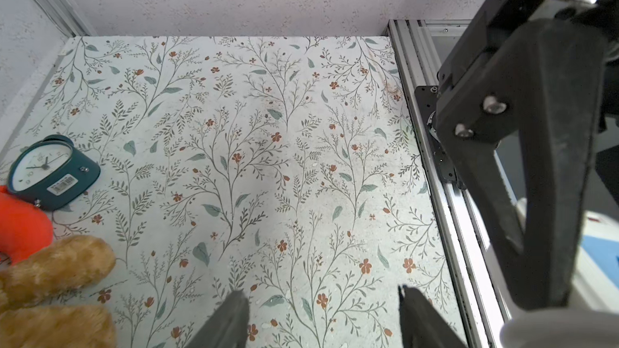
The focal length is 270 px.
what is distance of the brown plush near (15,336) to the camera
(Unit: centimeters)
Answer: 26.8
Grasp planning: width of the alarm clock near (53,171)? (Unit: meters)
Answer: 0.102
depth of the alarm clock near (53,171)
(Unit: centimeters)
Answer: 38.1
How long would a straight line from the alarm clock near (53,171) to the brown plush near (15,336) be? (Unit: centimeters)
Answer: 20.0
